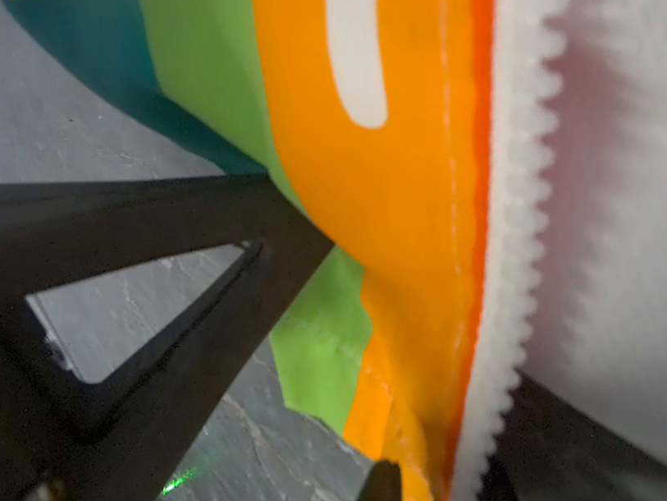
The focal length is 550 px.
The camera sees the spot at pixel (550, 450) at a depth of 92mm.
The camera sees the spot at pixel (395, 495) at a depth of 89mm.
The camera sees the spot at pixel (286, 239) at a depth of 114mm.
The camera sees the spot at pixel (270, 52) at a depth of 83mm.
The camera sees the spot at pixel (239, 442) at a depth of 207mm.
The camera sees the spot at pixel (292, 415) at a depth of 168mm.
